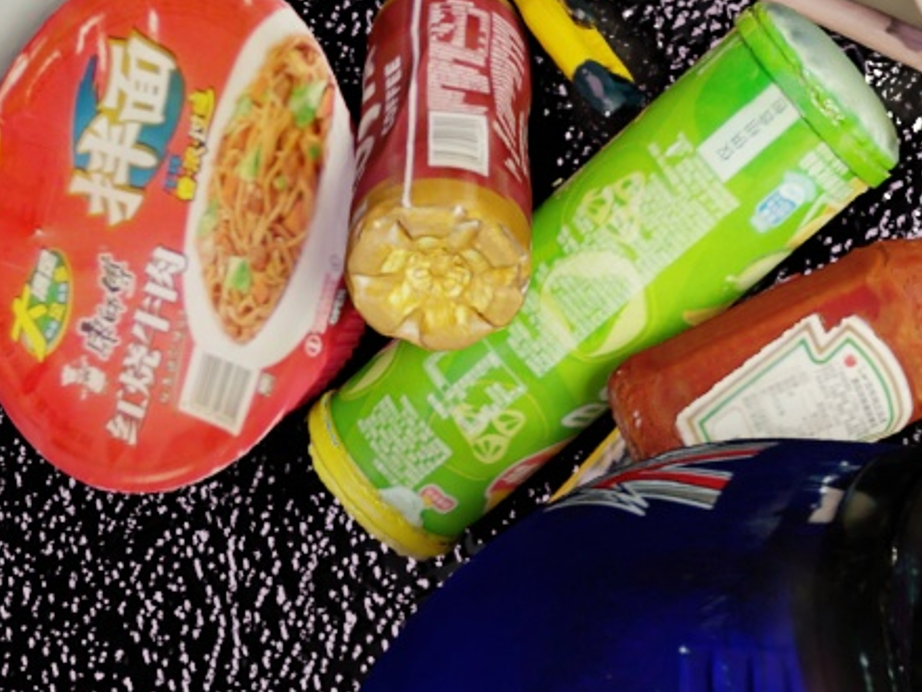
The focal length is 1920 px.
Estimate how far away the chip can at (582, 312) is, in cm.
65.3
